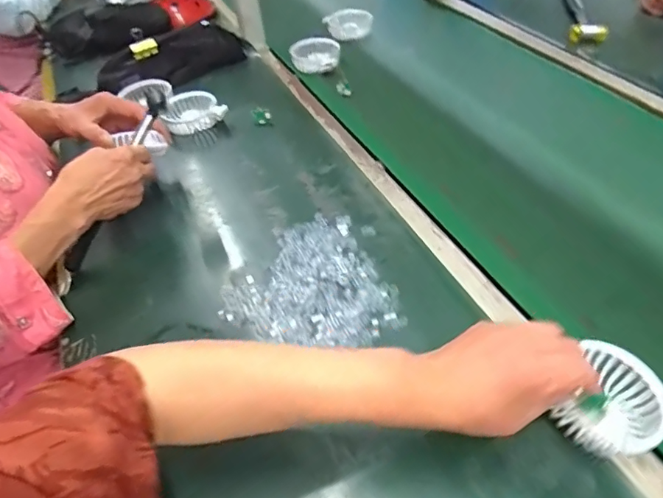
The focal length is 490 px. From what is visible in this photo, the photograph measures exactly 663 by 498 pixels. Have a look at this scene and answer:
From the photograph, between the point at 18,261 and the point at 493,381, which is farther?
the point at 18,261

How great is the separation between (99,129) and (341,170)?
1.046 feet

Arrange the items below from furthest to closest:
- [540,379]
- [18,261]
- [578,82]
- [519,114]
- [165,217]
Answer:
[519,114] > [578,82] > [165,217] > [18,261] > [540,379]

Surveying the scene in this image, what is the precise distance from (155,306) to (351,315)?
0.26 meters

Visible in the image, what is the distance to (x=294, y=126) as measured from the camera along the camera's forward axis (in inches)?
30.49

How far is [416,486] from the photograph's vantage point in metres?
0.40

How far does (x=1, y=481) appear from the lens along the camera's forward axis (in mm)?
240

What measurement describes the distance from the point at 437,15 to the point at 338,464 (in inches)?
40.36

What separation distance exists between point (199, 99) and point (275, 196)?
26.9 centimetres

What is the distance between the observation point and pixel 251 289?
548mm

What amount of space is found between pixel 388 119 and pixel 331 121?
7.83 inches

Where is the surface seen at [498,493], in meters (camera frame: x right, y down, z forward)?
(0.130, 0.191, 0.384)

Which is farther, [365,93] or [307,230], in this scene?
[365,93]

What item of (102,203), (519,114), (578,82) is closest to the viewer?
(102,203)

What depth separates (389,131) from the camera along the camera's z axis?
939 mm

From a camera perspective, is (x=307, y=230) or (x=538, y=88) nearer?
(x=307, y=230)

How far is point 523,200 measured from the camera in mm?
872

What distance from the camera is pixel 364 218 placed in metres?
0.61

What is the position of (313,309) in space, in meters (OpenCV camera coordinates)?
(-0.019, 0.064, 0.521)

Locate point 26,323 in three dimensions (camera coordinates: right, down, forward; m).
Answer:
(-0.316, 0.078, 0.510)

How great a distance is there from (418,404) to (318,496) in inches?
5.31

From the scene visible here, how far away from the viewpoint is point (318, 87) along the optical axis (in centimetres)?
89.7

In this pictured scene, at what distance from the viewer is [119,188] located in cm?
55.2
